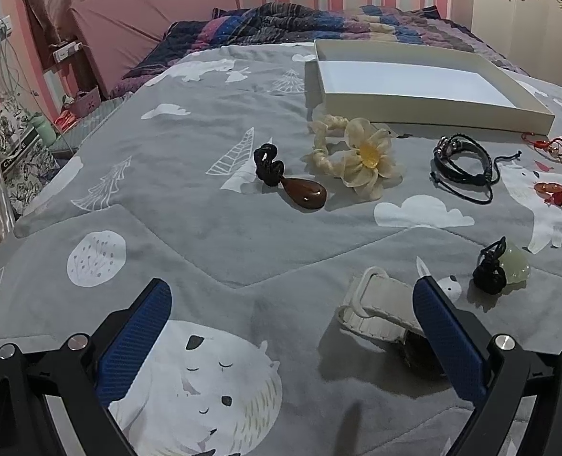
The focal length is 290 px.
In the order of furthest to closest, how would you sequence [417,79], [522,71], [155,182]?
[522,71] → [417,79] → [155,182]

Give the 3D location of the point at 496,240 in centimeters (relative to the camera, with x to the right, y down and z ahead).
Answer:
(16.2, 1.4, 18.0)

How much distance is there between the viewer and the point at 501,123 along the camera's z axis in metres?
0.268

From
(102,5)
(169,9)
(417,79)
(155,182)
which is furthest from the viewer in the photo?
(169,9)

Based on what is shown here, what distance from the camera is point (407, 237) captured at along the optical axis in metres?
0.194

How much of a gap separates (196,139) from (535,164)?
1.244 ft

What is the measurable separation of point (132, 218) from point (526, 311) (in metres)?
0.305

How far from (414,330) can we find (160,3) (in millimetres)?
2181

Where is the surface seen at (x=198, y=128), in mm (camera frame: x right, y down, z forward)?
(-93, -111, 309)

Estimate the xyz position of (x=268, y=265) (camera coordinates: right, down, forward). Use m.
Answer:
(-0.008, 0.024, 0.190)

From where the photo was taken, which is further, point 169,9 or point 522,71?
point 169,9

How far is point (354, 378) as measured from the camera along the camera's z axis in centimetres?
13.7

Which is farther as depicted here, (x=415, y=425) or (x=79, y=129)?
(x=79, y=129)

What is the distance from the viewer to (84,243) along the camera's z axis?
0.211m

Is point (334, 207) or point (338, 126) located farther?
point (338, 126)

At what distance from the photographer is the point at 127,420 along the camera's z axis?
0.405 ft

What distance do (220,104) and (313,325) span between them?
0.970ft

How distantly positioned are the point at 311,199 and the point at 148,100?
0.328 m

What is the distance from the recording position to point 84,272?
19.2cm

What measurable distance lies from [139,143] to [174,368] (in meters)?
0.255

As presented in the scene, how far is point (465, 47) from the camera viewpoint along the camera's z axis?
116.4 centimetres

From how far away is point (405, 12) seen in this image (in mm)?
2038

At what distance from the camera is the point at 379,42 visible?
410 millimetres
